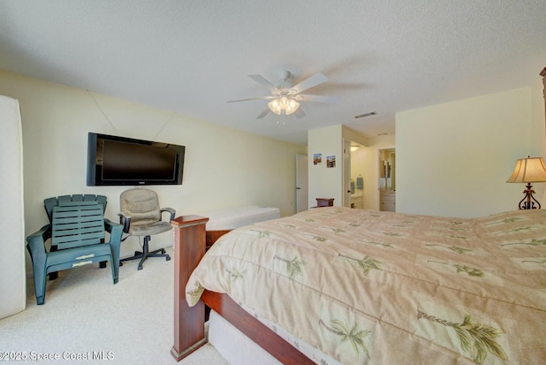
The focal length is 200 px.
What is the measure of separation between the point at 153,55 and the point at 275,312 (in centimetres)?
247

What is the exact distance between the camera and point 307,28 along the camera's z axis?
1625mm

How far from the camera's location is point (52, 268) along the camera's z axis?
6.49ft

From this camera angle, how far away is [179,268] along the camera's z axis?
1260mm

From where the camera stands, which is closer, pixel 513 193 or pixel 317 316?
pixel 317 316

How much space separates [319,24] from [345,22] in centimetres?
21

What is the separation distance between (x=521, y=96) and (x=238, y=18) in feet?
12.3

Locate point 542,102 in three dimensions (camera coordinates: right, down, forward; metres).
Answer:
(3.12, -0.92, 2.23)

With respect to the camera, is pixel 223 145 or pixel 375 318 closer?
pixel 375 318

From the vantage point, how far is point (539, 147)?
2346mm

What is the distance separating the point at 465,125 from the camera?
117 inches

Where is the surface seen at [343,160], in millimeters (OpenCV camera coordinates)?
(1534, -473, 4271)

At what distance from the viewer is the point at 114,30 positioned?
1.70m

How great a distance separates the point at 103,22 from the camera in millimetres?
1617

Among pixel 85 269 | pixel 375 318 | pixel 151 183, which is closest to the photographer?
pixel 375 318

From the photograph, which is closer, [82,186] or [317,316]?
[317,316]

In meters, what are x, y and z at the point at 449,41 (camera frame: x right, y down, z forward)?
(1.58, -1.25, 1.74)

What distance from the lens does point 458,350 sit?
532 millimetres

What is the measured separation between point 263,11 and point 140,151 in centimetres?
266

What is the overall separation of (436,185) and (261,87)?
10.5 feet

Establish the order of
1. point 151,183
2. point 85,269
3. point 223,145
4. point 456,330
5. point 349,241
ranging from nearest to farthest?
point 456,330 → point 349,241 → point 85,269 → point 151,183 → point 223,145

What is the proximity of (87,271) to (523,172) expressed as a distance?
208 inches

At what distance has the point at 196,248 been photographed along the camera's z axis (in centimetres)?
132
